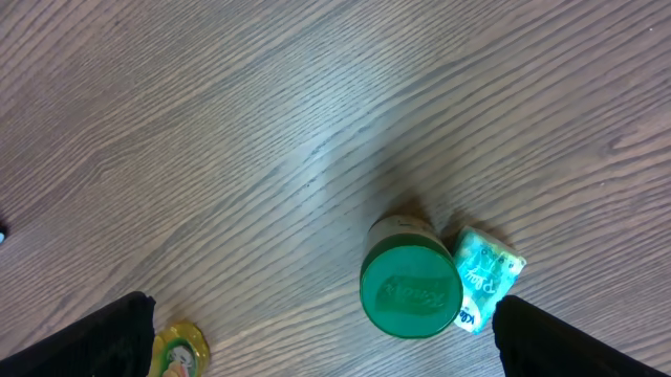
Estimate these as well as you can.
In this photo, which edge of the small yellow bottle at (180, 352) faces toward the green-lidded jar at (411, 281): right or left? right
After mirroring the image horizontally, which of the two has the smaller x coordinate, the small yellow bottle at (180, 352) or the green-lidded jar? the green-lidded jar
If someone said the green-lidded jar is nearer the camera than the small yellow bottle at (180, 352), would they be wrong or right? right
If the small teal packet at (488, 263) switched sides relative to the gripper, would it end up on the camera's right? no
First claim: the small yellow bottle at (180, 352) is closer to the camera than the green-lidded jar. Second claim: the green-lidded jar is closer to the camera than the small yellow bottle at (180, 352). Which should be accepted, the first claim or the second claim? the second claim
If this picture were projected onto a translucent screen, which side would the small teal packet at (488, 263) be on for someone watching from behind it: right or left? left
